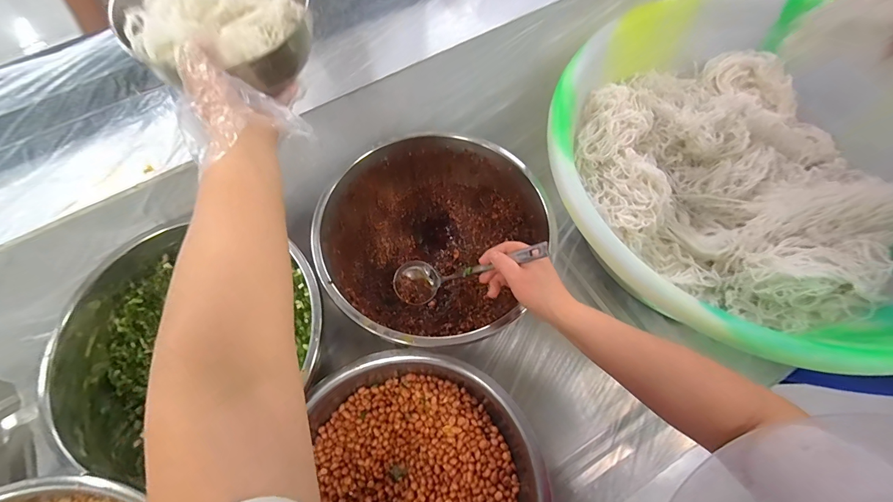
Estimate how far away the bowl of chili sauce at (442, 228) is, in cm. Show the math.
Edge pixels: (310, 239), (557, 239)
Real size ≈ 39.6 cm
Size in the image = 557 − 310 = 247 px
Focal length ≈ 380 px
Depth = focal length × real size / size in the image = 380 × 39.6 / 247 = 60.9 cm
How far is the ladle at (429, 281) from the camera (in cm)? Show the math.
Edge pixels: (393, 278), (548, 255)
Real size ≈ 20.2 cm
Size in the image = √((548 − 393)² + (278 − 255)²) = 157 px
Depth = focal length × real size / size in the image = 380 × 20.2 / 157 = 48.9 cm
